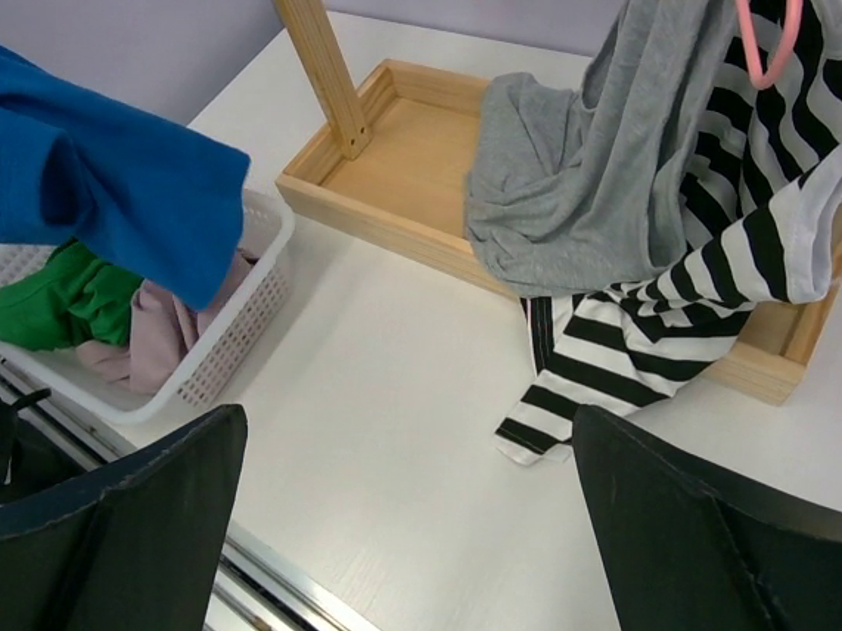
In the approach direction, what's the distance between the fingertips and the grey garment located at 606,196? Tell me briefly. Approximately 29.9 cm.
the depth at the blue garment located at 46,162? Tell me briefly. It's roughly 39.8 cm from the lens.
I want to know the distance between the gripper fingertips and the basket located at 193,387. Tell me briefly. Distance is 44.6 cm.
Are my fingertips within 37 cm of the pink hook located at 751,44? Yes.
Is the striped black-and-white garment located at 780,152 at a distance of less than 20 cm from the tips of the gripper fingers? No.
Compute the lateral displacement of the grey garment located at 606,196 from the center of the fingertips. Tell me briefly. It comes to 15.5 cm to the right.
